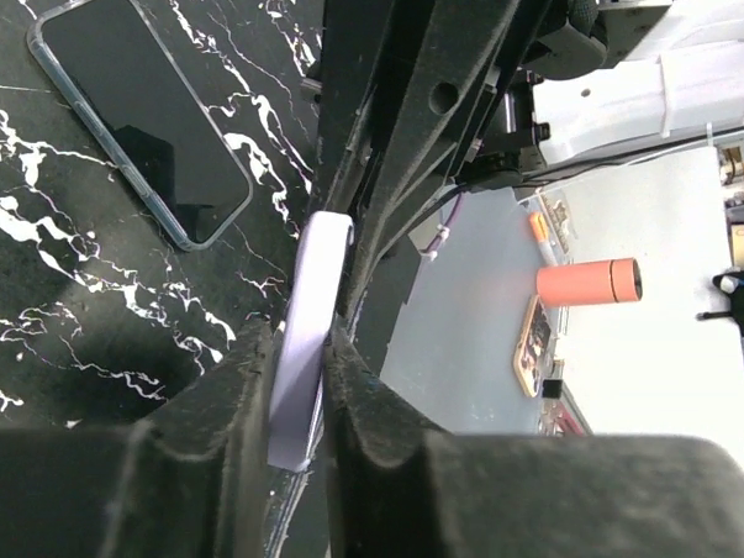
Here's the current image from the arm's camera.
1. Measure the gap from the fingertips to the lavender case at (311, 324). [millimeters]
12 mm.
